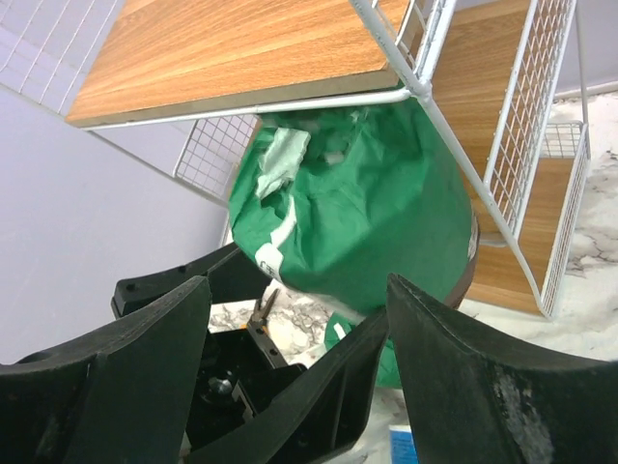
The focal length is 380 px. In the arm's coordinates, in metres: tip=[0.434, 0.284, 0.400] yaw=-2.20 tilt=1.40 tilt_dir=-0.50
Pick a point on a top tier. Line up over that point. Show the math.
Top tier: pixel (175, 58)
Going straight down, the gripper lands at: (336, 302)
Offset right in the image ≈ -0.055 m
Offset up in the image ≈ 0.132 m
Image right, in the arm's axes = (cos(yaw), sin(yaw)) = (cos(-2.20), sin(-2.20)) = (-0.589, -0.808)
Image up, in the arm's axes = (-sin(yaw), cos(yaw)) = (0.808, -0.589)
Move = offset right * image right + offset up * image up = -0.055 * (-0.589, -0.808) + 0.132 * (0.808, -0.589) = (0.139, -0.033) m
Goal = tip + move = (0.434, 0.284) + (0.139, -0.033) = (0.573, 0.251) m
Length of the move = sqrt(0.139^2 + (-0.033)^2) = 0.143 m
Lined up before moving (within 0.02 m)? 0.143 >= 0.02, so no
